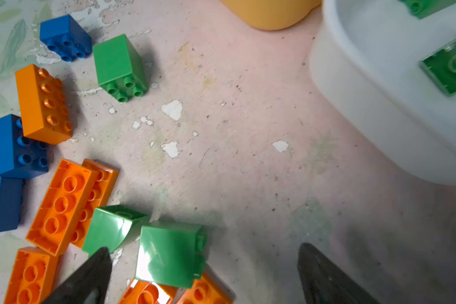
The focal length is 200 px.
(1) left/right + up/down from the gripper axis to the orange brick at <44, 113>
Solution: left: 13.6 cm / up: 2.9 cm
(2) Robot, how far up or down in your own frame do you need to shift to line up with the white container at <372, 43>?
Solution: up: 8.0 cm
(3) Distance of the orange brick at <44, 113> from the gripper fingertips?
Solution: 17.4 cm
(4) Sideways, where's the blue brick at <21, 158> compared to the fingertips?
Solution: left: 15.1 cm
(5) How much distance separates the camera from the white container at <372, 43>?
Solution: 17.0 cm
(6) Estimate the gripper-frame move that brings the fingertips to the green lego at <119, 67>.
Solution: left: 6.8 cm / up: 6.3 cm / forward: 11.7 cm
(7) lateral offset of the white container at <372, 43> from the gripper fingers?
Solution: right: 14.7 cm
